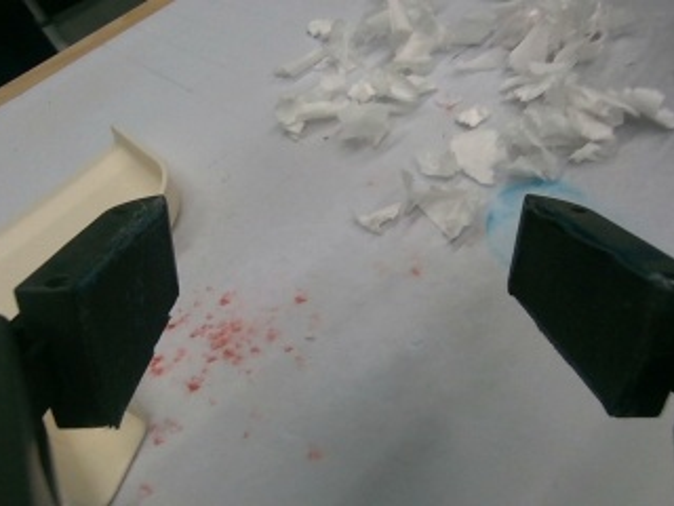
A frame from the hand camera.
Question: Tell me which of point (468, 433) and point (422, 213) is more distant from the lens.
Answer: Point (422, 213).

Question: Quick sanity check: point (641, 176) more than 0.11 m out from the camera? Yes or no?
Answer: Yes.

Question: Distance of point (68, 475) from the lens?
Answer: 0.141 m.

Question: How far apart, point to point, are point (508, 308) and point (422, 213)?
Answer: 0.054 m.

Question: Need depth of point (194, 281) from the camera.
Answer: 0.195 m.

